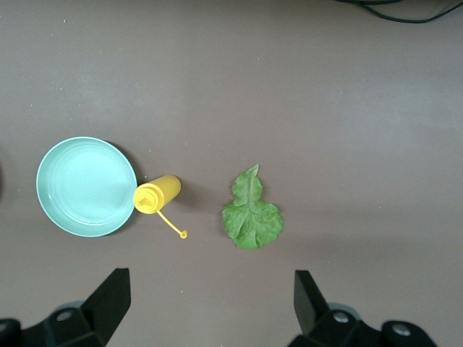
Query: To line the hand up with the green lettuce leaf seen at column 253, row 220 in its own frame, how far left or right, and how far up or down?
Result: 55 mm to the right and 78 mm down
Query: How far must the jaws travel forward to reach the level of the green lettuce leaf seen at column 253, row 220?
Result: 390 mm
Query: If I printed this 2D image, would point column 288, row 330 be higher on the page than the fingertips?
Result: no
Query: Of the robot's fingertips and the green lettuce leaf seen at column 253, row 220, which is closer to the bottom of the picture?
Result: the robot's fingertips
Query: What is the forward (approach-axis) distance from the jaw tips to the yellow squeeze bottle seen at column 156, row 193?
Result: 256 mm
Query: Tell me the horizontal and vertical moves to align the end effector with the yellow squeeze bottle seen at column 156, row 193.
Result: 101 mm to the left and 2 mm up
